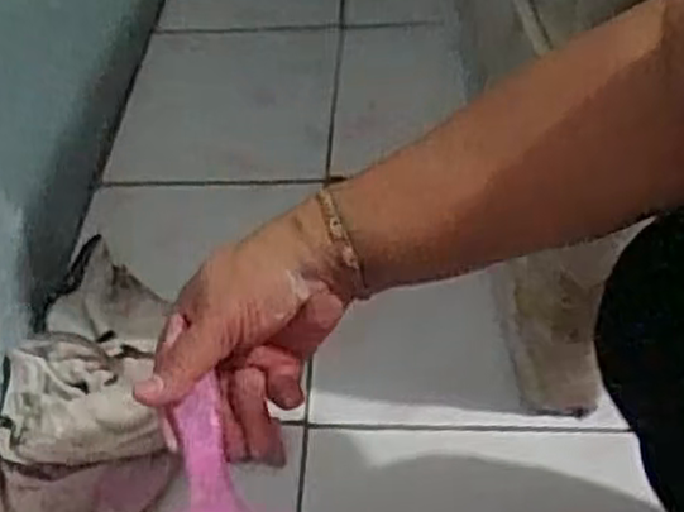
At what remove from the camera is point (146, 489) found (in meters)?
0.680

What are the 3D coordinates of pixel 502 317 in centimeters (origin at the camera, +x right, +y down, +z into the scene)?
(11.8, 4.5, 71.9)

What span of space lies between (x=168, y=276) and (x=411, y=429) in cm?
32.2

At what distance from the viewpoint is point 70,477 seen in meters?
0.659

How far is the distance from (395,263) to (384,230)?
22 mm

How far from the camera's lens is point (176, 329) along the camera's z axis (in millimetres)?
488

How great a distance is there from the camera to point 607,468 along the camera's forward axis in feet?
2.273

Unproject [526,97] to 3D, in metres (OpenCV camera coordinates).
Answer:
(0.083, -0.072, 0.441)

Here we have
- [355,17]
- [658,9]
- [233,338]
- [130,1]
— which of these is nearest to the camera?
[658,9]

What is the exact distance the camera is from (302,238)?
1.561 ft

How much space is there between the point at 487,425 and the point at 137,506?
0.265 meters

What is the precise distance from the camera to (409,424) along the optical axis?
28.96 inches

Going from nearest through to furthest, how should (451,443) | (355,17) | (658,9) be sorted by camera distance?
(658,9), (451,443), (355,17)

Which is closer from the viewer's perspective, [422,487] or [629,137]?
[629,137]

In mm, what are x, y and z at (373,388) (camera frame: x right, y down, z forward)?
(32, 137, 998)

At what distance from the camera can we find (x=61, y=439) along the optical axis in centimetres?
65.8

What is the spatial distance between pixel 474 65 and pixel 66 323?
518mm

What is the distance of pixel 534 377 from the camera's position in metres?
0.717

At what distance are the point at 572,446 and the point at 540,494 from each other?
44mm

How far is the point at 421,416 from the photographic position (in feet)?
2.426

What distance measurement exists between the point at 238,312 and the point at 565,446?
0.339m

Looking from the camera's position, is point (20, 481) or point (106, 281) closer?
point (20, 481)
